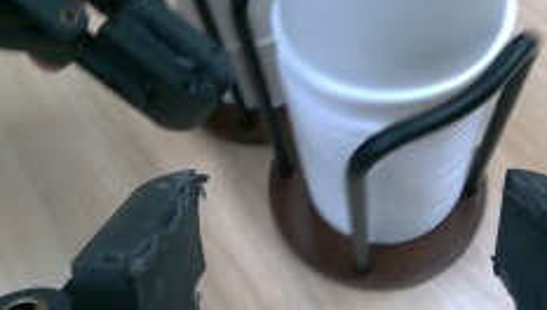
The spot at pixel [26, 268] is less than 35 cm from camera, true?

Yes.

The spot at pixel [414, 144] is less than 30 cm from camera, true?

Yes.

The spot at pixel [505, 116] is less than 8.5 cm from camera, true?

No.

